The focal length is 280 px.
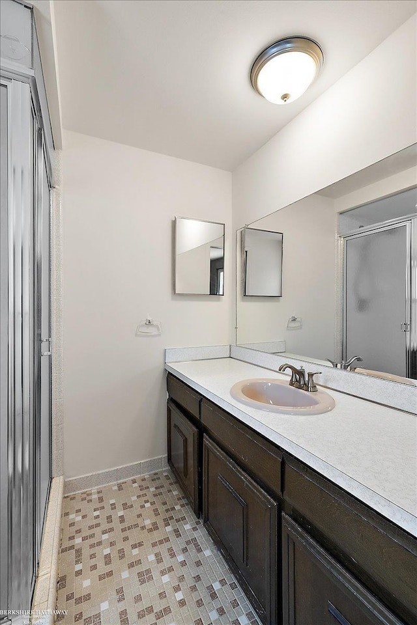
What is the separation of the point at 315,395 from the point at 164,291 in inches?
50.1

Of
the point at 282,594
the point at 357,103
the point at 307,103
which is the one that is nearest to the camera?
the point at 282,594

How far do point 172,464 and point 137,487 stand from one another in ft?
0.90

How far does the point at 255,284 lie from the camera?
214 centimetres

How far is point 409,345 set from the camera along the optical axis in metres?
1.17

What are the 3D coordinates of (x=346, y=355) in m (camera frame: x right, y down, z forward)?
(0.70, 0.22, 1.43)

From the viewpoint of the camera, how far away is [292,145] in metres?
1.70

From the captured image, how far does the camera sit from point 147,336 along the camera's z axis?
2.06m

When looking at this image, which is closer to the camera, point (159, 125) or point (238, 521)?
point (238, 521)

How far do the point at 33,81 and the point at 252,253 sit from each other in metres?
1.56

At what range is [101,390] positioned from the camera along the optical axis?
193cm

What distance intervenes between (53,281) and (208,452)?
1.38 metres

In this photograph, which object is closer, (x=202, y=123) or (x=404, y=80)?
(x=404, y=80)

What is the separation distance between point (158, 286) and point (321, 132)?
4.52 feet

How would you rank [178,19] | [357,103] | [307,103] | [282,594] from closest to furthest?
[282,594] → [178,19] → [357,103] → [307,103]

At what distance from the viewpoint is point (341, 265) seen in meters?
1.45

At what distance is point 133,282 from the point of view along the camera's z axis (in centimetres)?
201

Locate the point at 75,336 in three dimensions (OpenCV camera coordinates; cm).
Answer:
(-88, 16, 185)

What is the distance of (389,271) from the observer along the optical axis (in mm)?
1229

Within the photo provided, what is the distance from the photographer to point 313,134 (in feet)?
5.09

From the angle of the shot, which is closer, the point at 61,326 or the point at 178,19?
the point at 178,19

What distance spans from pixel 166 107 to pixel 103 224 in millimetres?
804

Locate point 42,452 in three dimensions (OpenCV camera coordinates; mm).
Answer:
(-805, 679, 1364)
